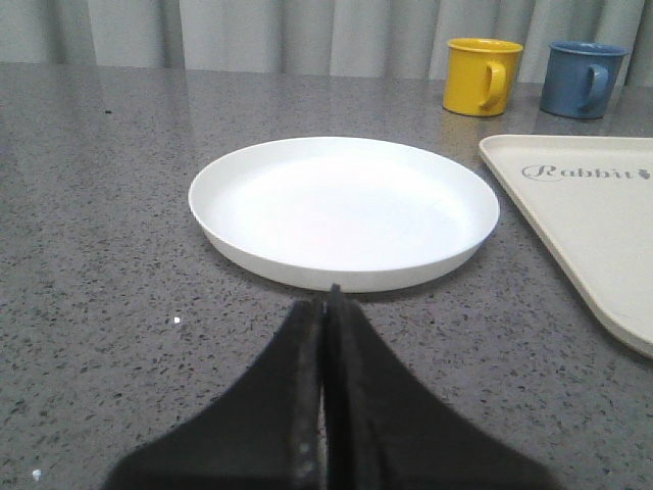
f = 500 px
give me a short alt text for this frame Tableware on a speckled dark countertop
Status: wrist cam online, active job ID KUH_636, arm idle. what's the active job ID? The active job ID is KUH_636.
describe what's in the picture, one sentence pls A round white dish sits on a dark speckled counter, with a cream tray on the right, yellow and blue mugs behind, and a dark gripper at the bottom.
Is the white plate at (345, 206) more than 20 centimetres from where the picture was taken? yes
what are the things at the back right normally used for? They're normally used for holding drinks.
